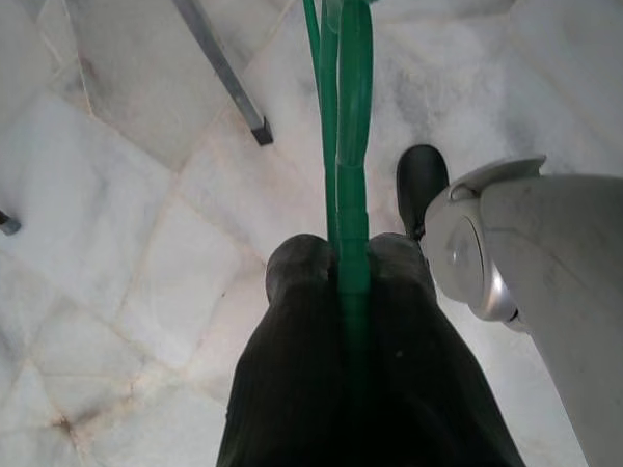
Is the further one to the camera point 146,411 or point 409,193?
point 146,411

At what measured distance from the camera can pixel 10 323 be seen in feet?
2.371

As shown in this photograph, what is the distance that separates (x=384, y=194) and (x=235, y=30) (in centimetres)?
30.9

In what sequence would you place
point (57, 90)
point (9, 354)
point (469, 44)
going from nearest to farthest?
1. point (469, 44)
2. point (57, 90)
3. point (9, 354)

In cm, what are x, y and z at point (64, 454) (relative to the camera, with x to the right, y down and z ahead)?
(-45.4, 40.6, 74.9)

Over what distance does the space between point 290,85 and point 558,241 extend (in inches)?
18.83

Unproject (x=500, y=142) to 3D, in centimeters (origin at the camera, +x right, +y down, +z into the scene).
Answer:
(25.6, -12.2, 56.2)

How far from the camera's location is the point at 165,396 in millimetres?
702

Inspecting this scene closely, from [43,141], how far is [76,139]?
0.058 meters

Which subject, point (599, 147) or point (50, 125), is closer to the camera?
point (599, 147)

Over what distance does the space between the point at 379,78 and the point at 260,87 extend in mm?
166

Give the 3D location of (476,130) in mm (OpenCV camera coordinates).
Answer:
(223, -139, 563)

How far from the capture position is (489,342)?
0.609m

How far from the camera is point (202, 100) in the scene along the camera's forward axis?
60.4 centimetres

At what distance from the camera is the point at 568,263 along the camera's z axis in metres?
0.159

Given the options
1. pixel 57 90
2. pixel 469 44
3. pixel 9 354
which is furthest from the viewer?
pixel 9 354

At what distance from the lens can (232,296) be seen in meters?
0.651

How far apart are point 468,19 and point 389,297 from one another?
587 millimetres

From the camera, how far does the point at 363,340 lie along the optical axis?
0.067 meters

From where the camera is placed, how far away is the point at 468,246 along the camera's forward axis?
26.6 centimetres

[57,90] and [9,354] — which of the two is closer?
[57,90]

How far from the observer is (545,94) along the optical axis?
1.791ft

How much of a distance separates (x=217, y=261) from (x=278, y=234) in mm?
108
